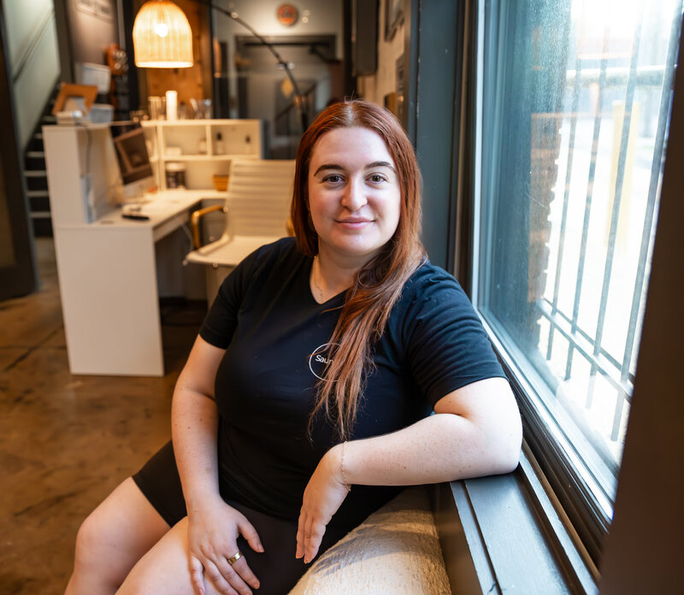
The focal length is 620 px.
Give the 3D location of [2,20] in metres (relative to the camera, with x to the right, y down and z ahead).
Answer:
(-2.48, -2.02, 4.50)

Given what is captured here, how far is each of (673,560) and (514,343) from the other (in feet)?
3.31

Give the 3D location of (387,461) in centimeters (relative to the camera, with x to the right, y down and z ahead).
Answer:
(7, 27, 100)

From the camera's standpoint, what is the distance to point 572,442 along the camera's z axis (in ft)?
3.38

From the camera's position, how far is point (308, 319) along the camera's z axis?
4.04 feet

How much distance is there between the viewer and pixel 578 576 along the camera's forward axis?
791 millimetres

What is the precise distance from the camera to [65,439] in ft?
8.94

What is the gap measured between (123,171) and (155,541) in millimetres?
2806

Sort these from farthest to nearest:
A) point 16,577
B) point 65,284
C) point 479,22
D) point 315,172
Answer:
point 65,284 → point 16,577 → point 479,22 → point 315,172

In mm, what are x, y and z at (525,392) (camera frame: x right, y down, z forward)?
(371, 193, 1247)

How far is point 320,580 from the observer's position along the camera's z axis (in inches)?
41.6

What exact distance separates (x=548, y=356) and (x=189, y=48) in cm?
339

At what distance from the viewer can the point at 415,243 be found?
1.24 metres

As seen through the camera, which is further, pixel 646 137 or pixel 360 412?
pixel 360 412

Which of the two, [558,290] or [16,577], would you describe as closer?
[558,290]

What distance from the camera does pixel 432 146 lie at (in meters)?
1.81

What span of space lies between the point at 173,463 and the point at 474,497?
0.73m

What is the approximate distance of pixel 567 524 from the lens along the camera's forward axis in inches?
35.9

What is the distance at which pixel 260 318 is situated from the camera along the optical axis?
4.33ft

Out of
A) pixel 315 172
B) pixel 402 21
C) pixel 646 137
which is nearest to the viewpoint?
pixel 646 137

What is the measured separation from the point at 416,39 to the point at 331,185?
30.6 inches

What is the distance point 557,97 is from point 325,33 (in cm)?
521

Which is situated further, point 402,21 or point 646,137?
point 402,21
